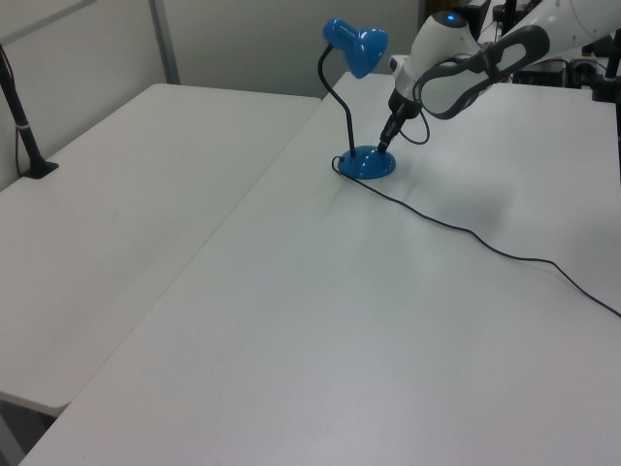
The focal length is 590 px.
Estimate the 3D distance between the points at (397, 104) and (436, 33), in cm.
18.7
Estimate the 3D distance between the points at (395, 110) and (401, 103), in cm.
2.3
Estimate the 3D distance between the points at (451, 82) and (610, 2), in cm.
27.6
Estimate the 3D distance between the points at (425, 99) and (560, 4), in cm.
27.3
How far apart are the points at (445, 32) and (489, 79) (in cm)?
15.2
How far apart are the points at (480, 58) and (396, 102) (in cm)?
27.3
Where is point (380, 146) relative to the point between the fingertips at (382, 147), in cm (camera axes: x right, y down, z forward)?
-0.7, 0.0, -1.8
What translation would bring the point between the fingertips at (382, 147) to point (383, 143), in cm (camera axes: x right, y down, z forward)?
-0.1, -0.5, -2.7
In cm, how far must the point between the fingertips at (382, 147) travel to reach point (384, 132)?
10.8
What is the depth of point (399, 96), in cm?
126.9
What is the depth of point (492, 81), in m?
1.04
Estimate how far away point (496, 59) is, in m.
1.02
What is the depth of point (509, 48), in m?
1.00
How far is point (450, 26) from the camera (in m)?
1.12
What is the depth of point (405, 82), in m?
1.23
